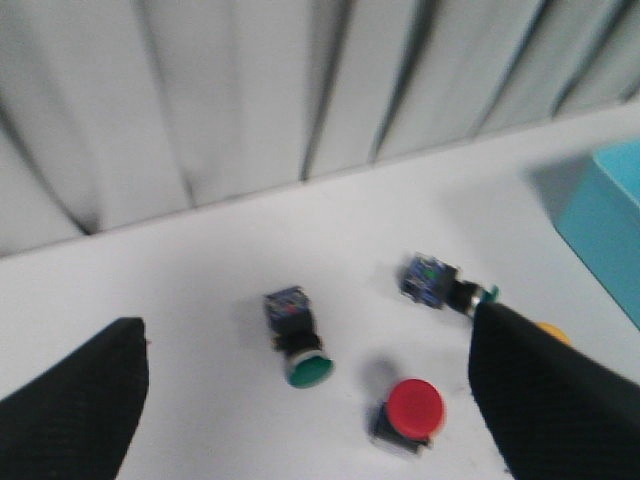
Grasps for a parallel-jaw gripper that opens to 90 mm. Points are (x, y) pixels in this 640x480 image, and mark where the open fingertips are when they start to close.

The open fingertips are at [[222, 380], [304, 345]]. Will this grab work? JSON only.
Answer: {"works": false, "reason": "finger_hits_object"}

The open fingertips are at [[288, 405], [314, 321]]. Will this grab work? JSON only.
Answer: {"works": false, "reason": "finger_hits_object"}

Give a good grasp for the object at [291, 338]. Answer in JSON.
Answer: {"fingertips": [[260, 353], [326, 330]]}

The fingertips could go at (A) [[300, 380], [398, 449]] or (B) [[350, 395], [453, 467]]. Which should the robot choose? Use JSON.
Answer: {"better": "B", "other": "finger_hits_object"}

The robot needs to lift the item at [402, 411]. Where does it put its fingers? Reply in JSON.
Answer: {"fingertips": [[375, 385], [439, 452]]}

